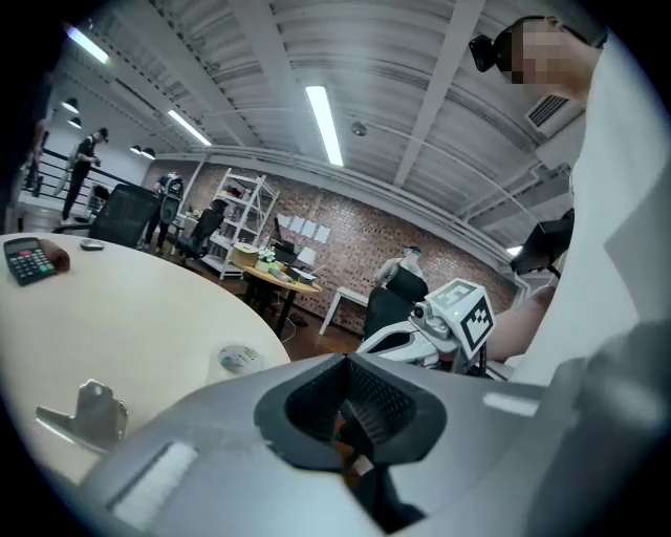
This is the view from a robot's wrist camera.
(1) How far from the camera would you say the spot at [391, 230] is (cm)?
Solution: about 277.4 centimetres
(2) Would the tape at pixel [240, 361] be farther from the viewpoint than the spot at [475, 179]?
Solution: no
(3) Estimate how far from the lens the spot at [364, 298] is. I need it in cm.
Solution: about 256.2 centimetres
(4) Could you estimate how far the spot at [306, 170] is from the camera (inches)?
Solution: about 111.3 inches
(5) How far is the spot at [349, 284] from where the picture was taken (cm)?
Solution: about 284.6 centimetres
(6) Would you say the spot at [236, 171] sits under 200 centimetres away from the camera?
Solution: no
